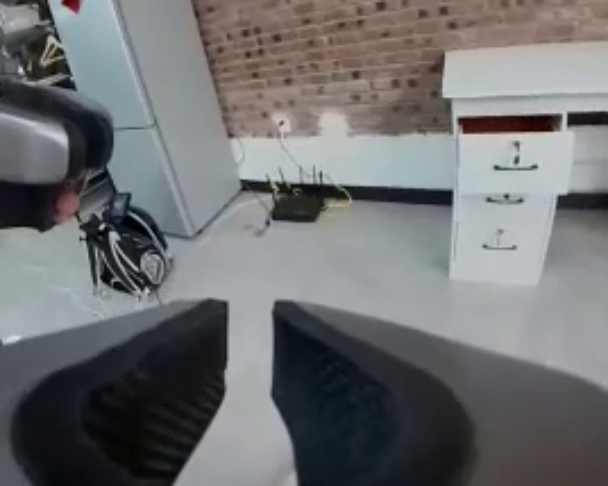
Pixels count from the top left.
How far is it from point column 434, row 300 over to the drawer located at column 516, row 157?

0.64 m

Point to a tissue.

no tissue visible

